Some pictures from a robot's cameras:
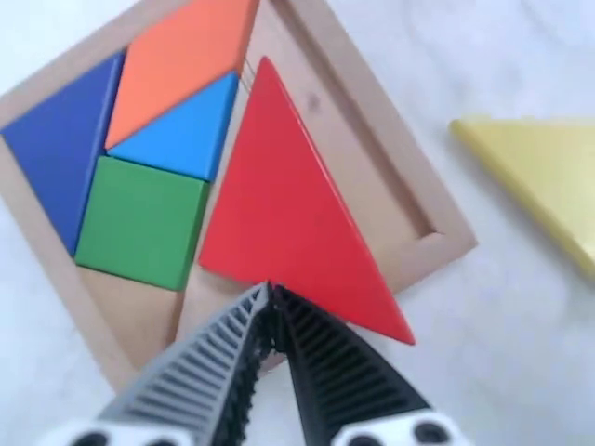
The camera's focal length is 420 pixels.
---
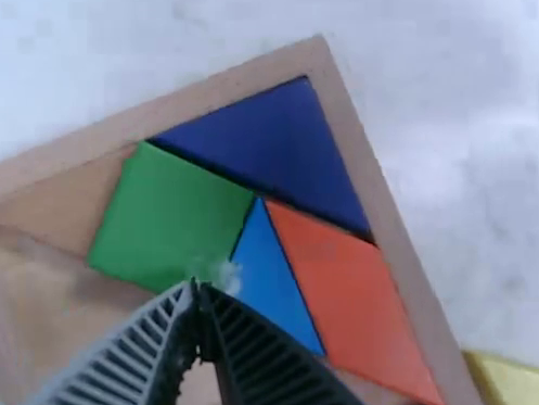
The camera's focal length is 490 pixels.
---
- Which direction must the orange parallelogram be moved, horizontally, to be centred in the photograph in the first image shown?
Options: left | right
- right
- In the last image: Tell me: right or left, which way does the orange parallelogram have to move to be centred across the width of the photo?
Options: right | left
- left
